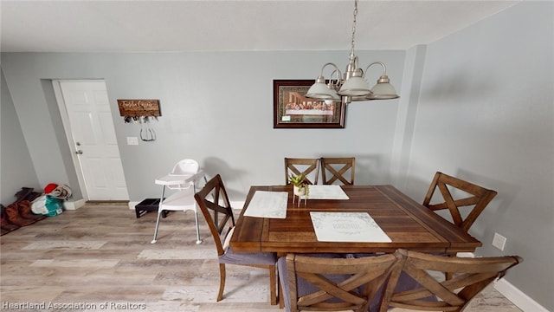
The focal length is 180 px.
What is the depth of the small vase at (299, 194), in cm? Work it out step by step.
Edges: (299, 186), (299, 207)
True size ≈ 16.5 cm
Apparent size = 207 − 186 = 21 px
Distance = focal length × true size ÷ apparent size = 180 × 16.5 ÷ 21 = 141.4 cm
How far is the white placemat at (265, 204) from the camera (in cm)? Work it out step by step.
Edges: (246, 207), (287, 209)
True size ≈ 31.8 cm
Apparent size = √((287 − 246)² + (209 − 207)²) = 41 px
Distance = focal length × true size ÷ apparent size = 180 × 31.8 ÷ 41 = 139.6 cm
